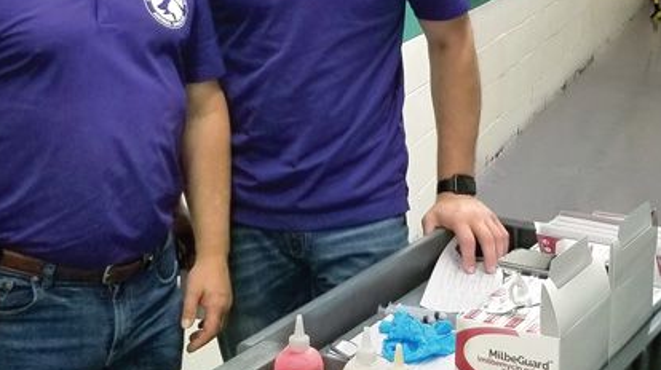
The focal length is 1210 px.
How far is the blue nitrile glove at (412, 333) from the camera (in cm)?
161.5
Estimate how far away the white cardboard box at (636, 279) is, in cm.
157.3
